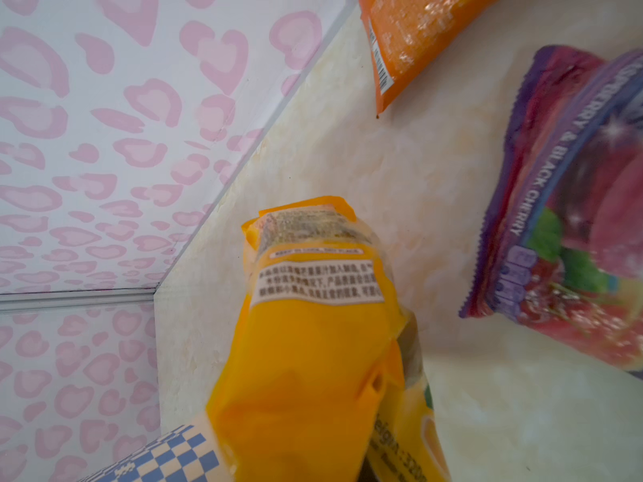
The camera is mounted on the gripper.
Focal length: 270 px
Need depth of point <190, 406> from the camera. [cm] 50.2 centimeters
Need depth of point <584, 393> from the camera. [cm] 14.0 centimeters
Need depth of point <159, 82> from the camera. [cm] 30.1 centimeters
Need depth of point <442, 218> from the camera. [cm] 19.3 centimeters
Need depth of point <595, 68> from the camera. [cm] 12.6 centimeters
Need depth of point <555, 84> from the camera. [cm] 13.8 centimeters
